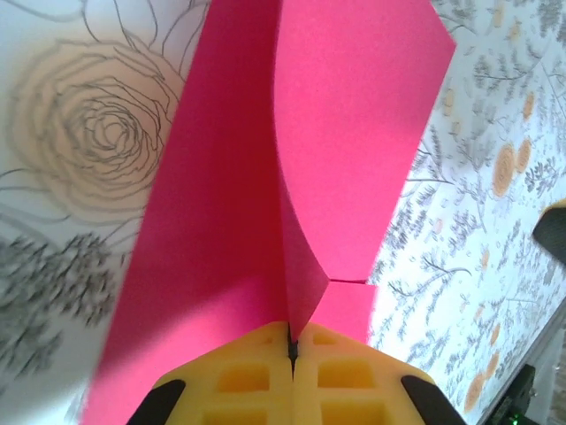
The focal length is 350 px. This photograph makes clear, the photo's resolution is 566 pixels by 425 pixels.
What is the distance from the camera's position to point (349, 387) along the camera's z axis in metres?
0.071

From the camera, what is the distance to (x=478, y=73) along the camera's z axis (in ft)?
0.630

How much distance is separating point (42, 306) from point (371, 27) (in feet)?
0.445

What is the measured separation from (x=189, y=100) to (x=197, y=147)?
0.040 feet

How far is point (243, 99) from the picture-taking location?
0.325ft

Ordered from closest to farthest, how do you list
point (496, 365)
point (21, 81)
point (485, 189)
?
point (21, 81) < point (485, 189) < point (496, 365)

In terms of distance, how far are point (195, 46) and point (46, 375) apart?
8.8 cm

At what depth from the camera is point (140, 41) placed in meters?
0.079

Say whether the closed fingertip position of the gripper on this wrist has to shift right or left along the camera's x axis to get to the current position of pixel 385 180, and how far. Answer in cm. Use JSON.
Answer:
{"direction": "right", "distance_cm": 4.2}

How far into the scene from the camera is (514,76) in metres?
0.227

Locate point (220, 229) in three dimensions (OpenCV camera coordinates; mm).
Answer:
(-19, 5, 102)

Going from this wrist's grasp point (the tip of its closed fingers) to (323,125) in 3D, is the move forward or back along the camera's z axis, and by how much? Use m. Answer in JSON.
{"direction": "forward", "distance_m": 0.029}

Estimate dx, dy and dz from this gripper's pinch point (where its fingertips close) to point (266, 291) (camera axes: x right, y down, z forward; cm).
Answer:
(-0.8, -0.7, 2.4)

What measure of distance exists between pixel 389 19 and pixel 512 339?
369mm

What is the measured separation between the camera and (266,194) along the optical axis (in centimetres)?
11.1

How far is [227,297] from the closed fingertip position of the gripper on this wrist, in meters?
0.026

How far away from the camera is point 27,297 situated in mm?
75

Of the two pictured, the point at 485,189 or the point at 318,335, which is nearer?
the point at 318,335

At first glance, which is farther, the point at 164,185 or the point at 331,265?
the point at 331,265

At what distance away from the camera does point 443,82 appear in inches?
6.68

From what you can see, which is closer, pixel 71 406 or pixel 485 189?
pixel 71 406

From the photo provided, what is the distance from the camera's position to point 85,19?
0.235ft

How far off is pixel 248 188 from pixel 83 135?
46 mm

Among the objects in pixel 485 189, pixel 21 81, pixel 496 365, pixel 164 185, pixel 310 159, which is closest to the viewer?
pixel 21 81

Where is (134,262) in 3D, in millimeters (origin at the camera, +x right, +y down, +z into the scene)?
(-39, 13, 88)

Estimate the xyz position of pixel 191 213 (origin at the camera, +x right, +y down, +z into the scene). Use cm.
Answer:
(-2.6, 0.0, 9.6)
